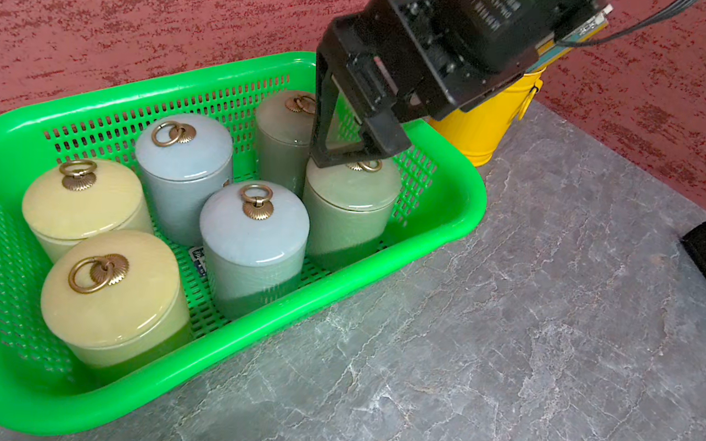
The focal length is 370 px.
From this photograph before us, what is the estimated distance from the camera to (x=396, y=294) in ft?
1.178

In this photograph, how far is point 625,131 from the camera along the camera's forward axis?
2.153 ft

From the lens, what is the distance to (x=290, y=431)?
0.257 m

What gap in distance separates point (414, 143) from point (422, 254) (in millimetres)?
135

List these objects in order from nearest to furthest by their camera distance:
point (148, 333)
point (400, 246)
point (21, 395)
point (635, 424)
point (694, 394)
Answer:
point (21, 395), point (148, 333), point (400, 246), point (635, 424), point (694, 394)

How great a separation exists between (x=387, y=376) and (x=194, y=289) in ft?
0.590

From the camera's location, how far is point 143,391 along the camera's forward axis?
16.2 cm

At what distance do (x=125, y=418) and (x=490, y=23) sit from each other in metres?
0.310

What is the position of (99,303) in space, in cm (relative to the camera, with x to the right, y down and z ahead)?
(-14.3, 4.4, 18.5)

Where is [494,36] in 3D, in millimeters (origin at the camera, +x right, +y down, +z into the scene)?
(60, -75, 184)

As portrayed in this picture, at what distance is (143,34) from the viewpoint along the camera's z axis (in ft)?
1.345

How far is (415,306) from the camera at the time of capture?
1.170ft

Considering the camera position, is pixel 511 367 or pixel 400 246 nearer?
pixel 400 246

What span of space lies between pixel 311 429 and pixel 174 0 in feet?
1.451

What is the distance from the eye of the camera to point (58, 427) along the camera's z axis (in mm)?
145

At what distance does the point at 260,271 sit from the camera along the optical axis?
0.802 feet

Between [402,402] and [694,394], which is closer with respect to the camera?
[402,402]

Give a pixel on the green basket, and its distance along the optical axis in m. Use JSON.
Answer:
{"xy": [146, 384], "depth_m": 0.164}
